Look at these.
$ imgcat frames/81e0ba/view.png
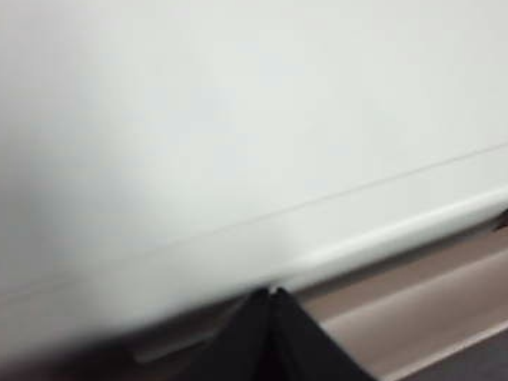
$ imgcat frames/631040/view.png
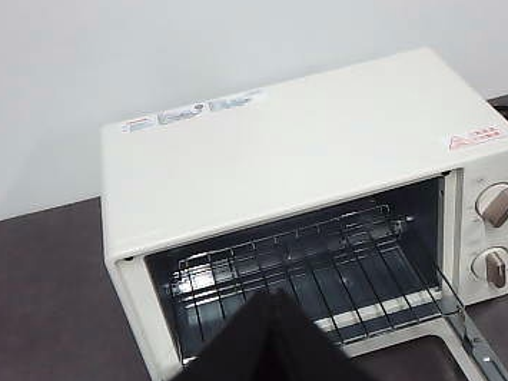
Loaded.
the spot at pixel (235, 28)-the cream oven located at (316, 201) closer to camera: cream oven located at (316, 201)
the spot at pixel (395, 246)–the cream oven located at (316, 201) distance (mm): 218
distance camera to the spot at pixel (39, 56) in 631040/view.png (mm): 800
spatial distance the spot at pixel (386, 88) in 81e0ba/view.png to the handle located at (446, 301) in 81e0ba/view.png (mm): 56
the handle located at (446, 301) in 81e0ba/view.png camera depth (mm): 154
